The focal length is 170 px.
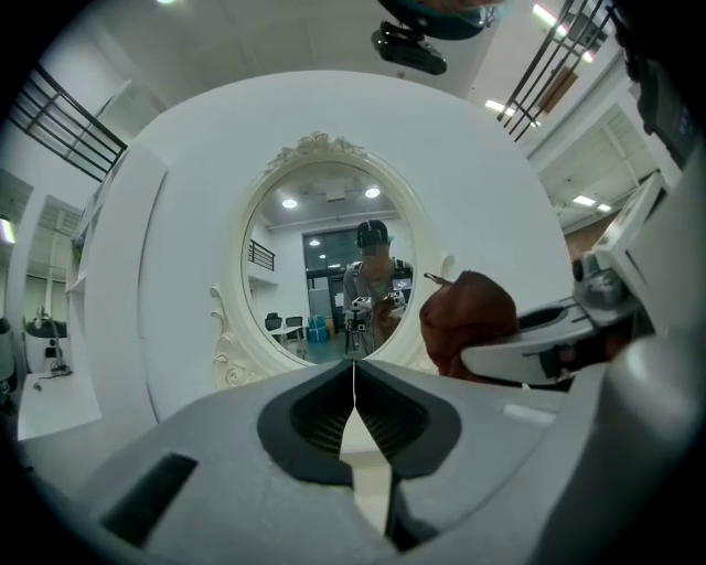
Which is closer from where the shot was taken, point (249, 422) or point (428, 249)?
point (249, 422)

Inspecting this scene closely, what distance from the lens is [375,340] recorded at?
38.1 cm

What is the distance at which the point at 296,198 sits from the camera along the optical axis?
0.455 meters

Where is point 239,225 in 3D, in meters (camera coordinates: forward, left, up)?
(0.397, 0.318, 0.153)

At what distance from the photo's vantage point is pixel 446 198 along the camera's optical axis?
0.425m

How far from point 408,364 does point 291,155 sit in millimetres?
655

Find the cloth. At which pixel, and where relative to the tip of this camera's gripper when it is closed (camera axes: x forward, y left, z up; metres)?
[464,321], offset (0.008, -0.081, 0.020)

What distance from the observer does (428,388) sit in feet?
0.205

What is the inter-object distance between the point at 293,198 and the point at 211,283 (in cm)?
34.7

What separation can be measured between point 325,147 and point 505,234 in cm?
63.0

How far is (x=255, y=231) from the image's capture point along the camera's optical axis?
1.426 feet

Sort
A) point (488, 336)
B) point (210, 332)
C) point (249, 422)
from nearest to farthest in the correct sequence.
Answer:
1. point (249, 422)
2. point (488, 336)
3. point (210, 332)

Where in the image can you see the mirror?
(370, 280)

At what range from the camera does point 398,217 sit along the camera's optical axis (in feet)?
1.379

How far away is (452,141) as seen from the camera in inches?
18.52

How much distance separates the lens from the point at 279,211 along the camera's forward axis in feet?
1.468

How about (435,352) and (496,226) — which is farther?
(496,226)

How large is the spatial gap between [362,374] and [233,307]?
39.9cm

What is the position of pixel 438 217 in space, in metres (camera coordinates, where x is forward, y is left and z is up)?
(0.414, -0.232, 0.173)
